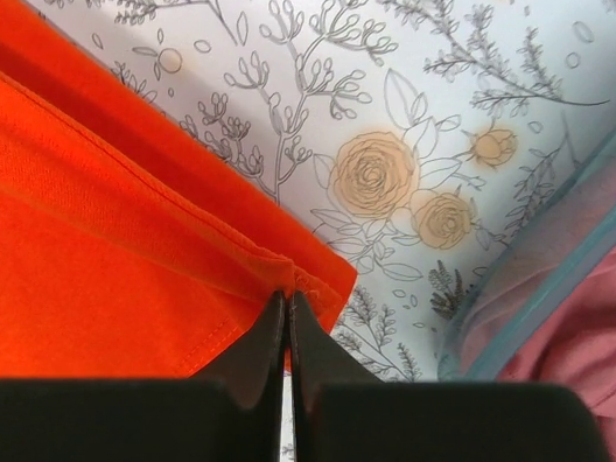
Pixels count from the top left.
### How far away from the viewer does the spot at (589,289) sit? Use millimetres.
194 millimetres

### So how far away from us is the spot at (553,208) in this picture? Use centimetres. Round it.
20 centimetres

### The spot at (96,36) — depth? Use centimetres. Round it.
17 centimetres

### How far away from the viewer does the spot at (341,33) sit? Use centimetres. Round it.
19 centimetres

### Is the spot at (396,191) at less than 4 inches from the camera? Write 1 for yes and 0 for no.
0

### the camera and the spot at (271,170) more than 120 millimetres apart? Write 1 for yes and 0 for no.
1

